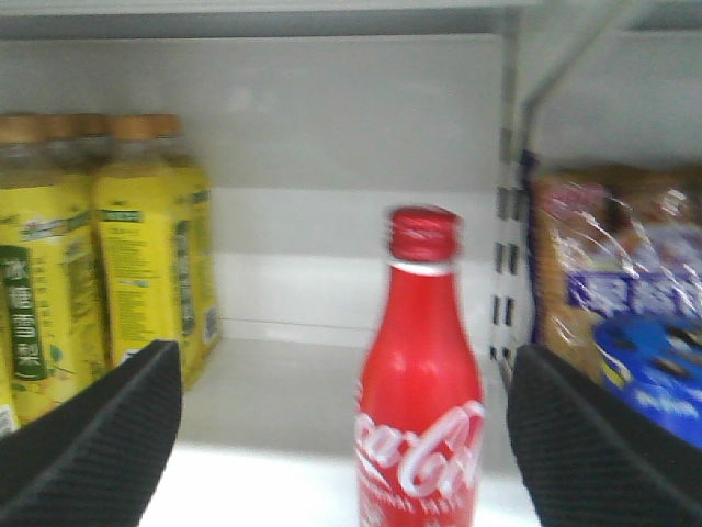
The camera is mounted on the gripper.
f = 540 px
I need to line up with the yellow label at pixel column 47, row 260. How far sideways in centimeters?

left: 19.6

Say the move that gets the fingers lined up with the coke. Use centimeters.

right: 2.6, then down: 7.2

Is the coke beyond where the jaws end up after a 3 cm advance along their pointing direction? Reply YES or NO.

YES

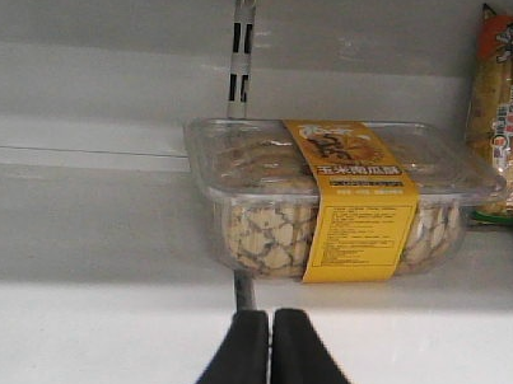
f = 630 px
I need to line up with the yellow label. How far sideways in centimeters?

right: 7.2

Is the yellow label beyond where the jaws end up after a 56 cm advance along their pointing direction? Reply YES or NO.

NO

